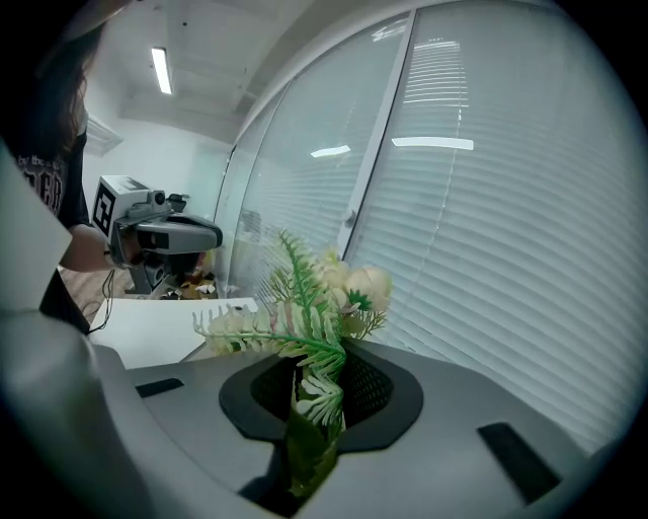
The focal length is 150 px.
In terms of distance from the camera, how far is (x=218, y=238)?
16.3cm

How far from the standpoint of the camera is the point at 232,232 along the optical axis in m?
1.23

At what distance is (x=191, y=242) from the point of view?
0.462ft

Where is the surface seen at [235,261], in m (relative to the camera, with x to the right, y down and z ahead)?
(-0.675, 0.005, 1.059)

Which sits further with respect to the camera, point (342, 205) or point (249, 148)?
point (249, 148)

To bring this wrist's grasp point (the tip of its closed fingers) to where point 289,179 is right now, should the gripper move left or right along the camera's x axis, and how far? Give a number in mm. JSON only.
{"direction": "left", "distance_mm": 141}

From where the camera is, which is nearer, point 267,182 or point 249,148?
point 267,182

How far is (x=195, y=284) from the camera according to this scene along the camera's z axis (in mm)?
1583

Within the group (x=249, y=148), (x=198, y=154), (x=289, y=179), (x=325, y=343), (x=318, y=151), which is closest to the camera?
(x=325, y=343)

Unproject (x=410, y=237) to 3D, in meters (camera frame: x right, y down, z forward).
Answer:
(0.151, -0.040, 0.248)

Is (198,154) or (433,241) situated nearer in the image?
(433,241)

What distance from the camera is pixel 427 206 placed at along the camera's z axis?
0.23 m

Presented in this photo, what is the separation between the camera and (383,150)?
0.943 ft

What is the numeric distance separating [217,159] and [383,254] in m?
4.06

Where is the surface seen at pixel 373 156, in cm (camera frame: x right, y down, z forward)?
(10.6, -22.9, 29.3)

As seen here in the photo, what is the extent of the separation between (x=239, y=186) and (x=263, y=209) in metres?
0.85

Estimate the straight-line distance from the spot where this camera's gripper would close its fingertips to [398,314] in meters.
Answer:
0.20

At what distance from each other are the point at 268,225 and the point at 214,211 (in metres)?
3.35

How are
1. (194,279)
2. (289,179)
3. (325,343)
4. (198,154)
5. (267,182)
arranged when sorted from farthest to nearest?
(198,154) > (194,279) > (267,182) > (289,179) > (325,343)

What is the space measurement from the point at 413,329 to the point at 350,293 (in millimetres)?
205

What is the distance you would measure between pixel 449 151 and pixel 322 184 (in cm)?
32.8

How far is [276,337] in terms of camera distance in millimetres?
78

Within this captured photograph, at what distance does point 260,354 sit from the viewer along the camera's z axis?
78 mm

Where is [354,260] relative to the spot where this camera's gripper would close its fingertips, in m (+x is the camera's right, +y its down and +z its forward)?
(0.072, -0.054, 0.222)

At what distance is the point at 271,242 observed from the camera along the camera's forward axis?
0.63 metres

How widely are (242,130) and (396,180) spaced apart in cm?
330.6

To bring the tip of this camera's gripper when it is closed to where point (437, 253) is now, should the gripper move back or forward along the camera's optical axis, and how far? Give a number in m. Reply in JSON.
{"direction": "forward", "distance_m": 0.107}
